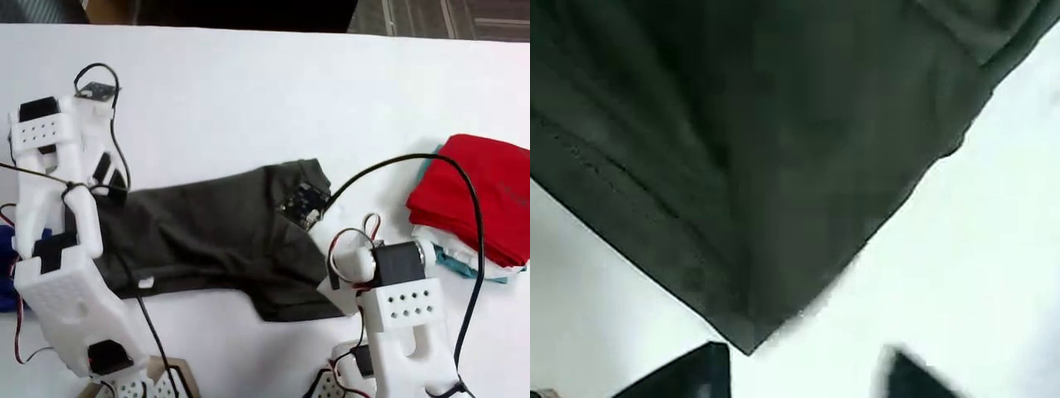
Q1. What's the range from the camera to the shirt seen at 754,100, in millimeters? Roughly is fine. Just the number.
A1. 190

Q2. Estimate depth: the spot at 746,143. (Unit: millimeters) Roughly is fine. Just the number.
A2. 192

Q3. depth of the spot at 1022,298
(Unit: millimeters) Roughly is fine. Just the number.
A3. 212

Q4. whats closer to the camera the spot at 931,391 or the spot at 1002,320
A4. spot at 931,391

Q5. the spot at 785,196 further than 300 mm from cam
Yes or no?
A5. no

Q6. Distance of the spot at 1042,128 from the lens, in millimeters? Roughly is fine. Just the number.
A6. 200

Q7. What's the length of the vector from the spot at 1022,298 to the shirt seen at 754,100, in millimeters? Roughly is fine. Just the number.
A7. 100

Q8. How far away from the viewer does the spot at 627,94 sit, in millimeters? Roughly is fine. Just the number.
A8. 186

